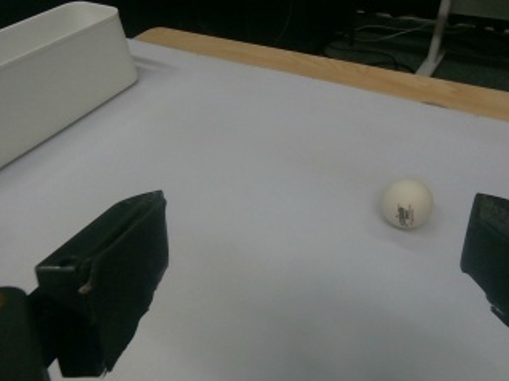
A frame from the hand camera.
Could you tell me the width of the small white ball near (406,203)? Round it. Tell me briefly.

Something like 0.04 m.

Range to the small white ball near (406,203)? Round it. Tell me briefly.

Roughly 0.26 m from the viewpoint.

